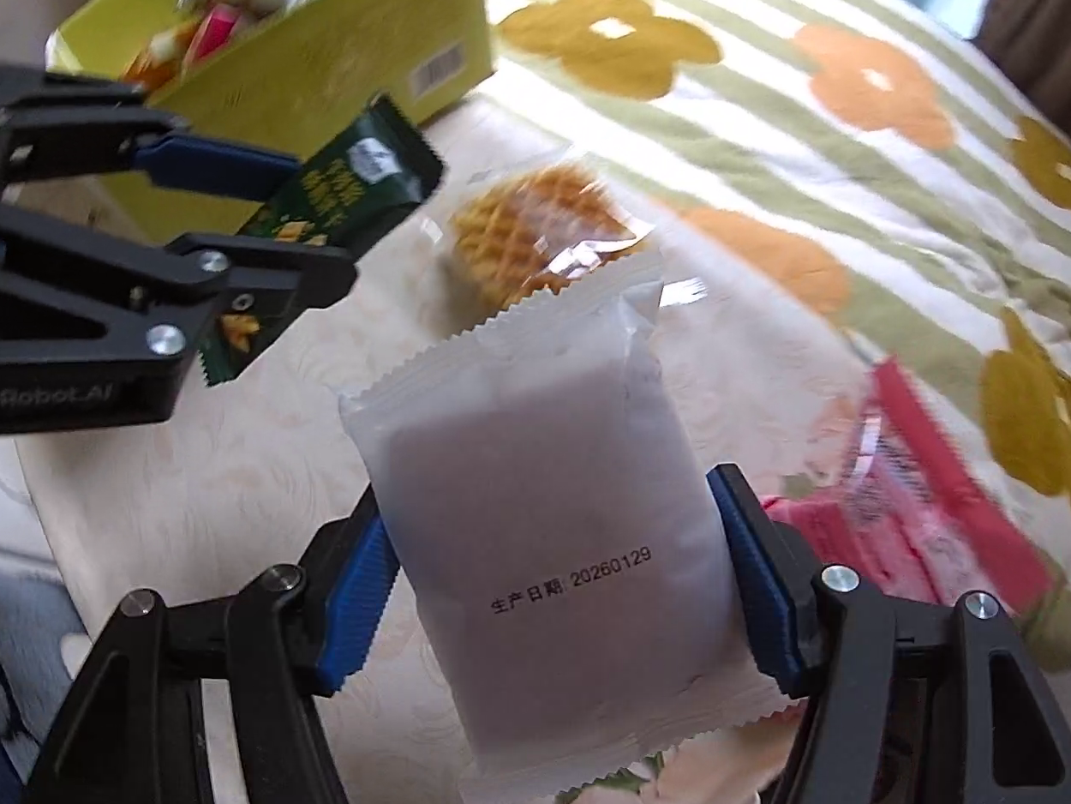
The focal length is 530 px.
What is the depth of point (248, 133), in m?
0.196
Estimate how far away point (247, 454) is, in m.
0.215
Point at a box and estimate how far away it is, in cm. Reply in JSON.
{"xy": [399, 26], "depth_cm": 22.4}
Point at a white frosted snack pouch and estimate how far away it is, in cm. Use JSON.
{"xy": [542, 489], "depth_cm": 9.1}
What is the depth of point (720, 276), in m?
0.262
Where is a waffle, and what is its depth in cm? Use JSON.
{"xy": [547, 226], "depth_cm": 23.6}
